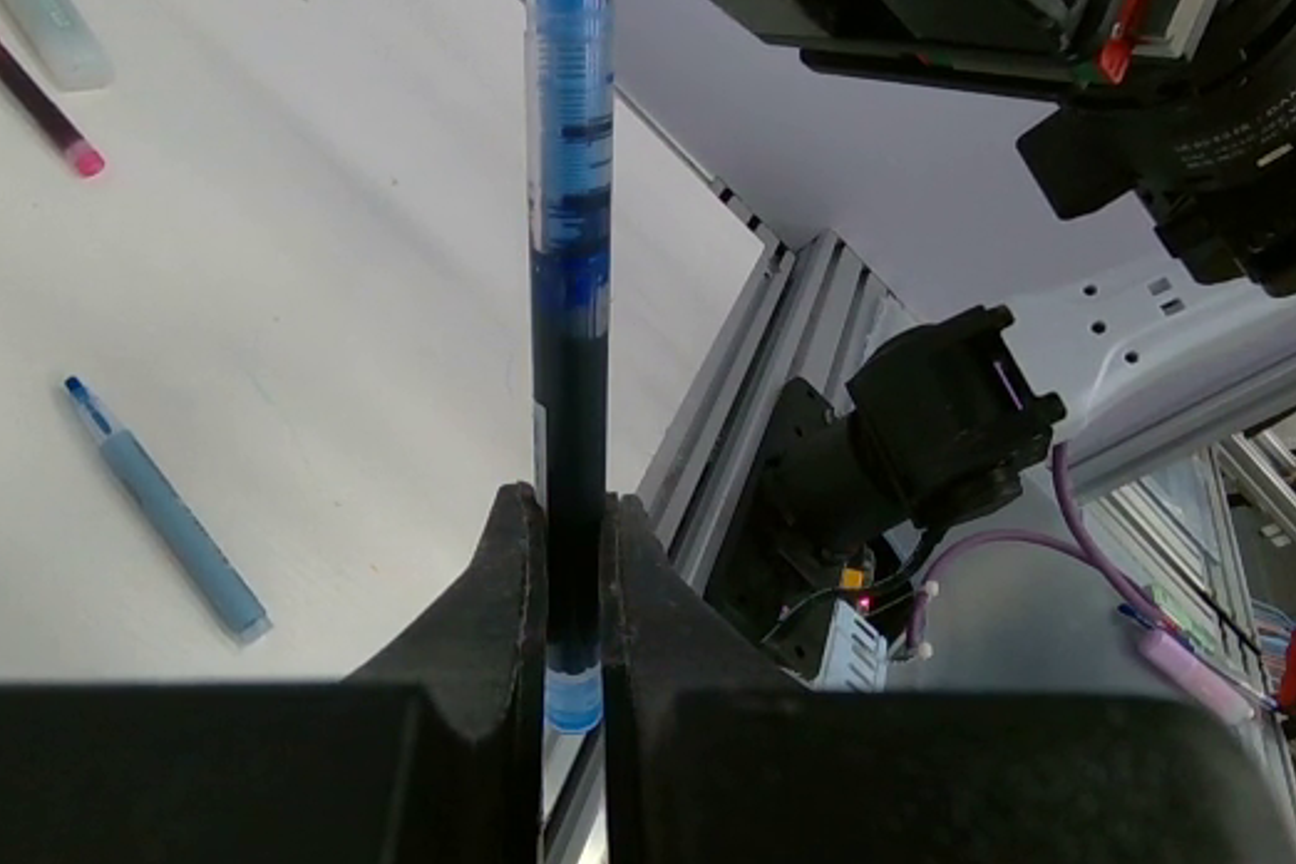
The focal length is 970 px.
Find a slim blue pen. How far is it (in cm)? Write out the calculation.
Location: (229, 597)
Edges: (65, 380), (258, 636)
Span in the image = sqrt((258 - 65)^2 + (636 - 380)^2) = 321 px
Physical span: about 10.4 cm
Depth = focal length * physical span / span in the image = 970 * 10.4 / 321 = 31.4 cm
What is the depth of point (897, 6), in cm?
12.3
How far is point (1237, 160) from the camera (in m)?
0.204
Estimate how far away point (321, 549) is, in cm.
34.5
